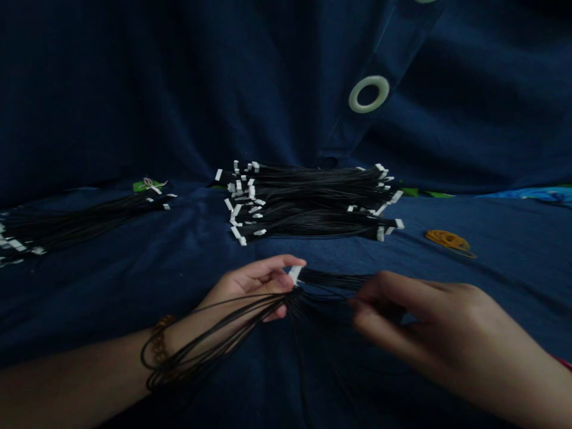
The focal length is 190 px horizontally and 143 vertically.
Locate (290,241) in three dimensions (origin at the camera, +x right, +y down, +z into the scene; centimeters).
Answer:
(0.6, 6.5, 34.4)

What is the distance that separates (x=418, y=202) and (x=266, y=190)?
0.431m

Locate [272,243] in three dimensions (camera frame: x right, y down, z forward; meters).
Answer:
(-0.026, 0.070, 0.333)

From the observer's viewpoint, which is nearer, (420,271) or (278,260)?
(278,260)

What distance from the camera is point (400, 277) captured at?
14.0 centimetres

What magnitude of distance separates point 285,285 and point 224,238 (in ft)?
0.640

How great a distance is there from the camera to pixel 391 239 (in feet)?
1.267

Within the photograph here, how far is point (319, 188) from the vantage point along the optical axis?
0.375 m

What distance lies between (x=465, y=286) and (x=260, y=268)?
14.5cm

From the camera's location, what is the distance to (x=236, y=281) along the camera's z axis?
0.178 m

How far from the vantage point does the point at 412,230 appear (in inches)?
16.55

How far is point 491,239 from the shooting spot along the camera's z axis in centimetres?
40.4

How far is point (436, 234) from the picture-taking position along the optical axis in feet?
1.339

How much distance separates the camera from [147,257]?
0.856ft

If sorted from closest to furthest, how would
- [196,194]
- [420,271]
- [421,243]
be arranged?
1. [420,271]
2. [421,243]
3. [196,194]

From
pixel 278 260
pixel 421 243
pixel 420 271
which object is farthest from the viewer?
pixel 421 243

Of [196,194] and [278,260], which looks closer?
[278,260]

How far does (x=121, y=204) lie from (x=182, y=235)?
206mm

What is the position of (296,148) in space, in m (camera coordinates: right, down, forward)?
(0.022, -0.203, 0.448)

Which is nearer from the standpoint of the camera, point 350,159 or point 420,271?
point 420,271

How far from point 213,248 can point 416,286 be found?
266 mm

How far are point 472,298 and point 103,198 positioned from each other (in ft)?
1.969

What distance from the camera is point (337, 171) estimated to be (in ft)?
1.346
